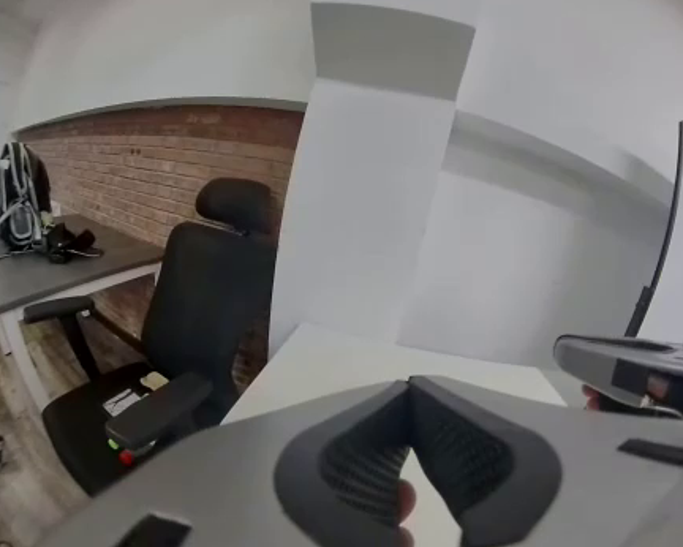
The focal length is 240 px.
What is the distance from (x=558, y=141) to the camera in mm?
396

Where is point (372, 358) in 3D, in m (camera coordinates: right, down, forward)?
(0.069, 0.201, 0.546)

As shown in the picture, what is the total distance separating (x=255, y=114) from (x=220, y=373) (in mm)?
780

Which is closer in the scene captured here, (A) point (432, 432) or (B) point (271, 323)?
(A) point (432, 432)

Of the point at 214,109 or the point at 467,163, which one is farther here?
the point at 214,109

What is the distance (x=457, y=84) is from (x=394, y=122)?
0.163 m

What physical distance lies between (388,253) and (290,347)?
0.314 meters

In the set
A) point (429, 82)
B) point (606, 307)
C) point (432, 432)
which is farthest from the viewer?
point (606, 307)

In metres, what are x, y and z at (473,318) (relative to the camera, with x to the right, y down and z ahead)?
(0.389, 0.138, 0.634)

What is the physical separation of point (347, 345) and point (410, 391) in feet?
1.653

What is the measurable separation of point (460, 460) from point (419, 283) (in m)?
0.600

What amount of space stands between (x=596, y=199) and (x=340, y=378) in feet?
2.931

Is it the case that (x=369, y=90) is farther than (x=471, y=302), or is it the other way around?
(x=471, y=302)

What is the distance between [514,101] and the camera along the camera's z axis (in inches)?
15.78

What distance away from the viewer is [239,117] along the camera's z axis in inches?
26.31

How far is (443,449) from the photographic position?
0.076m

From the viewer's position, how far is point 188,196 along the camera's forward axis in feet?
2.540

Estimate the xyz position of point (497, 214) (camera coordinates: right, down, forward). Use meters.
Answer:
(0.417, -0.164, 0.548)

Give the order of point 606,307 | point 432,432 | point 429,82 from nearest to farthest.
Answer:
point 432,432 → point 429,82 → point 606,307

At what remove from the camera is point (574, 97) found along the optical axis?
1.153 feet

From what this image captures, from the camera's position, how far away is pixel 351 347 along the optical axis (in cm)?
57.7

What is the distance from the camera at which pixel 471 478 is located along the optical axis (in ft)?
0.197

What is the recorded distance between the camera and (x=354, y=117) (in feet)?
1.602
